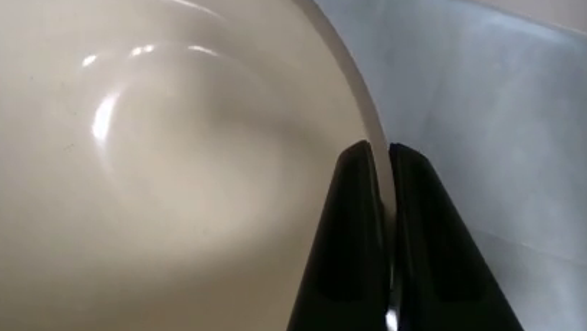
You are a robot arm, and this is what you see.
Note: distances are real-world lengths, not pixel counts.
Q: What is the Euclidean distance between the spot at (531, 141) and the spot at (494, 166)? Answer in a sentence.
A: Between the spot at (531, 141) and the spot at (494, 166), the distance is 5.7 cm.
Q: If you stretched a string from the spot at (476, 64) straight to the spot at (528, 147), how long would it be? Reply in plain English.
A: Straight-line distance, the spot at (476, 64) to the spot at (528, 147): 12.9 cm.
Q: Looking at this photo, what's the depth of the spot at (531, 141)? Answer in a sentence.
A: The range from the camera to the spot at (531, 141) is 58.1 cm.
